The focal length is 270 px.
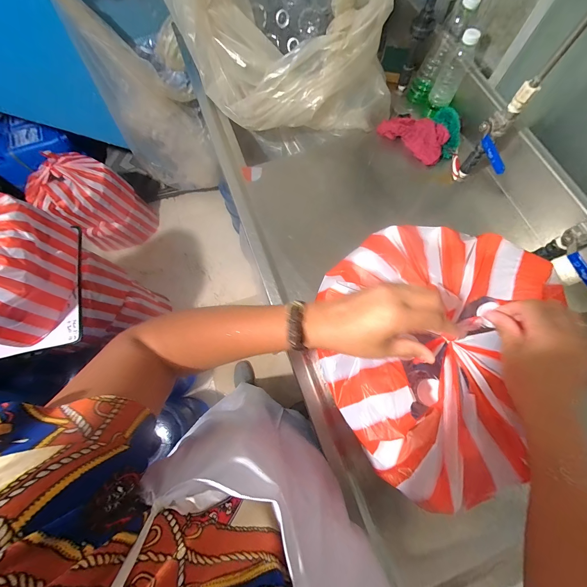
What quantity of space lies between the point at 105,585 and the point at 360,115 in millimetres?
840

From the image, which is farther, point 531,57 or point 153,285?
point 153,285

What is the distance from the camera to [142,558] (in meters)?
0.166

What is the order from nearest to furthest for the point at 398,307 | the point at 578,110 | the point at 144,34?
the point at 398,307
the point at 578,110
the point at 144,34

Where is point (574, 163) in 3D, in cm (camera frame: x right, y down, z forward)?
(63.7, -29.6, 61.6)

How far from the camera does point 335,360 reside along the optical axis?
0.320 m

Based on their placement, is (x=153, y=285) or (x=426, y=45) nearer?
(x=426, y=45)

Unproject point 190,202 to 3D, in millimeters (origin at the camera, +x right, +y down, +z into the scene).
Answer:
(-622, -548, 1636)

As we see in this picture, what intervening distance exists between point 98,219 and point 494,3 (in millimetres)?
1598

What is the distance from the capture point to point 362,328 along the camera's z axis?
256 millimetres

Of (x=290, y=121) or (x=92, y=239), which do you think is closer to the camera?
(x=290, y=121)

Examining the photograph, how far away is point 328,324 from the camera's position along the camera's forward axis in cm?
27.1

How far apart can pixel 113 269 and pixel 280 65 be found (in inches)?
33.87

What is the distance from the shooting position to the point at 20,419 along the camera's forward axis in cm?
18.7

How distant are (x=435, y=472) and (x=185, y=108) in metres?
1.391

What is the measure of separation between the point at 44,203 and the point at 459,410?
1664 mm

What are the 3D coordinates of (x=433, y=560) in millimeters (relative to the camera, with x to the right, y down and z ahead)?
(216, 413, 419)

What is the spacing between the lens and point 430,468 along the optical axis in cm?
28.5

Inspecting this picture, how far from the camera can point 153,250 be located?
1.512 metres

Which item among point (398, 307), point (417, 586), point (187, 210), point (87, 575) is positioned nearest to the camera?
point (87, 575)

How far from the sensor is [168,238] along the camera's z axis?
1568 mm

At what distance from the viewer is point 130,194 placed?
1.433 metres

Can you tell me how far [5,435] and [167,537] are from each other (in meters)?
0.125
